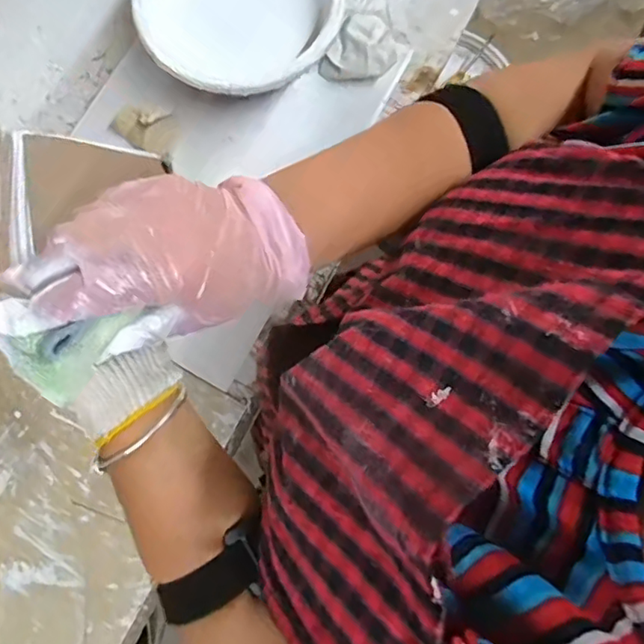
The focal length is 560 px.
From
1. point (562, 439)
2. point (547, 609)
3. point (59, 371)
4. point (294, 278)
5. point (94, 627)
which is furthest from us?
point (94, 627)

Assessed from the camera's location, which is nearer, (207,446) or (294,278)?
(294,278)

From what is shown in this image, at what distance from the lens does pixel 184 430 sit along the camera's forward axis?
328 millimetres

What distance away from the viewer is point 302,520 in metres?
0.249

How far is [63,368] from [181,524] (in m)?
0.117

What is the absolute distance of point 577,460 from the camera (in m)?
0.201

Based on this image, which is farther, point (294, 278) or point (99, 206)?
point (294, 278)

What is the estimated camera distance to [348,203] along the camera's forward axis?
0.304 m

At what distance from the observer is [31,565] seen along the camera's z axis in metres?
0.535

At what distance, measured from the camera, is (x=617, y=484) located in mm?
192

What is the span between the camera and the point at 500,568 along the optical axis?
187 millimetres

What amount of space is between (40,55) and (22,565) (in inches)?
22.01

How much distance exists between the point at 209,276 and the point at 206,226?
0.085 ft

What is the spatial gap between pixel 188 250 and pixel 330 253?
0.299 feet

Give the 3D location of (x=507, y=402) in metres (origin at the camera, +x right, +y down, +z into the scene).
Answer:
(0.058, 0.024, 0.197)

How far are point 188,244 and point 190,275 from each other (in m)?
0.015

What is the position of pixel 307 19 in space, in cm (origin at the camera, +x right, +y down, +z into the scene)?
(-1.6, -32.6, 56.4)

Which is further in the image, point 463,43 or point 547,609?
point 463,43

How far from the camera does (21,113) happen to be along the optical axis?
58.6 centimetres

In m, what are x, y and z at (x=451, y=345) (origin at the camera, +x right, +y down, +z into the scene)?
(0.045, 0.007, 0.216)

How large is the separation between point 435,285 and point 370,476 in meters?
0.089

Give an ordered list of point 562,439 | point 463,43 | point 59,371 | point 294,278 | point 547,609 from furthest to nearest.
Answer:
point 463,43 → point 294,278 → point 59,371 → point 562,439 → point 547,609

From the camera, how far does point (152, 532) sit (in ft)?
1.023
